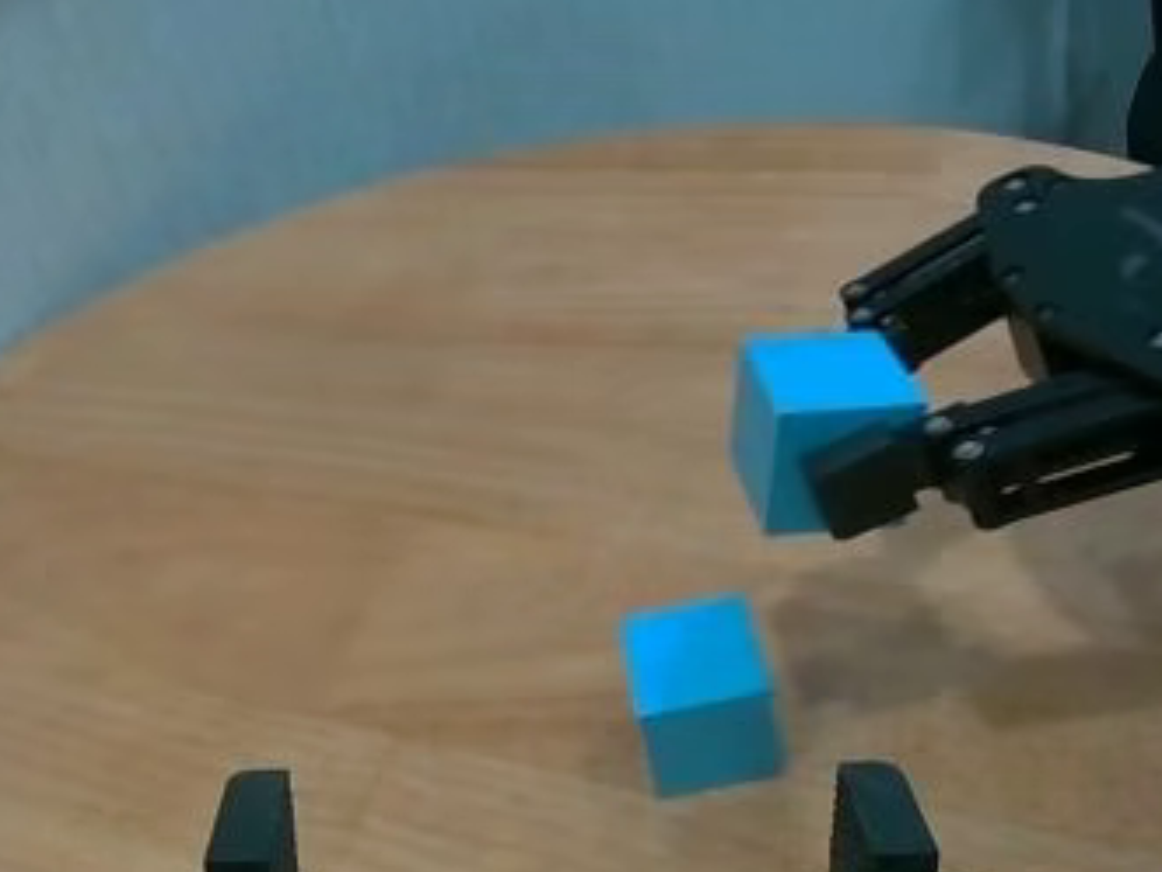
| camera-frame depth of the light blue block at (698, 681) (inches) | 11.9 |
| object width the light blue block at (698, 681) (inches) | 1.2 |
